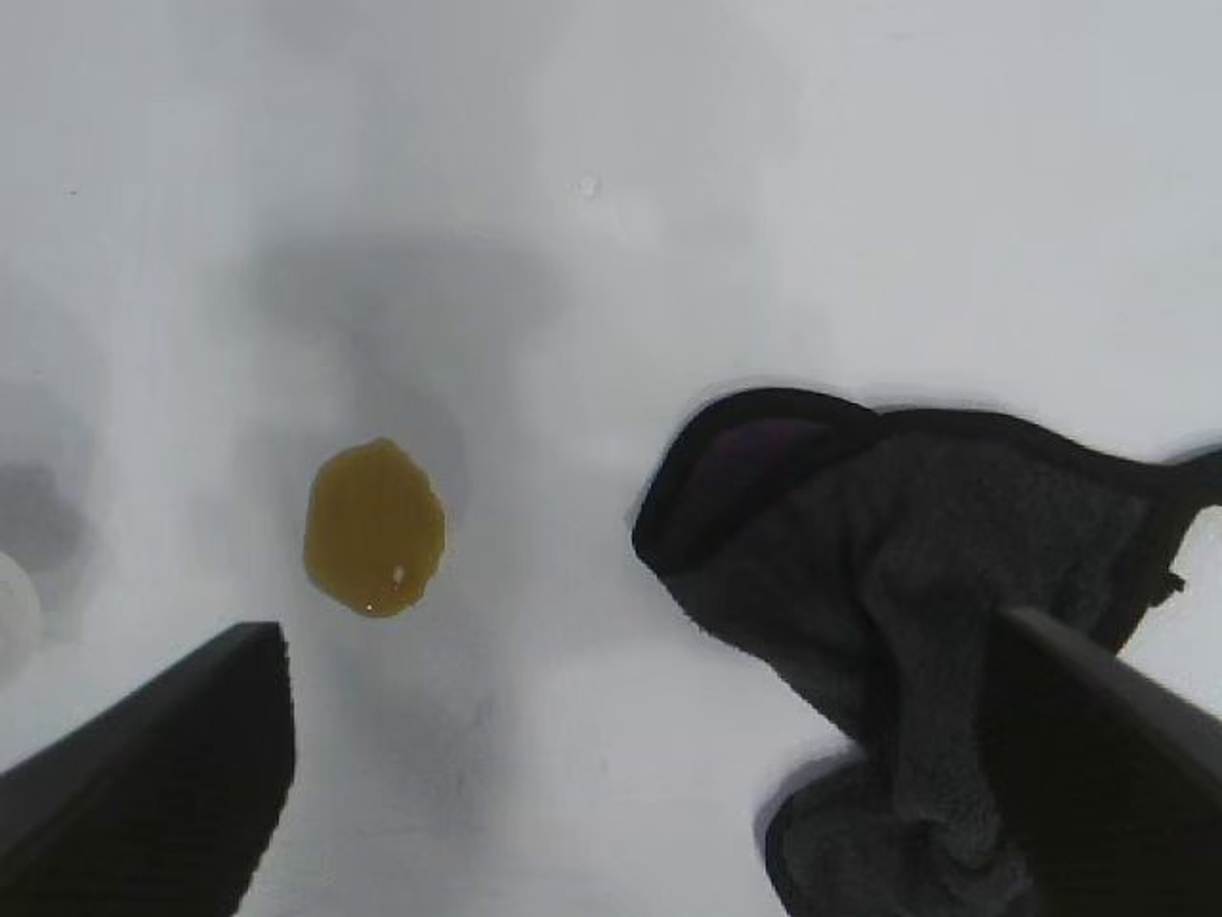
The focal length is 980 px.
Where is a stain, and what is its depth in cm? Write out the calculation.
Position in the image: (375, 524)
Edge pixels: (374, 440), (374, 616)
Span in pixels = 616 - 440 = 176 px
Actual span ≈ 5.4 cm
Depth = focal length × actual span / span in pixels = 980 × 5.4 / 176 = 30.1 cm
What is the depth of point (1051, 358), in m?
0.255
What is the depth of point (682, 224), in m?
0.289
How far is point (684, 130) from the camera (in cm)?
29.2
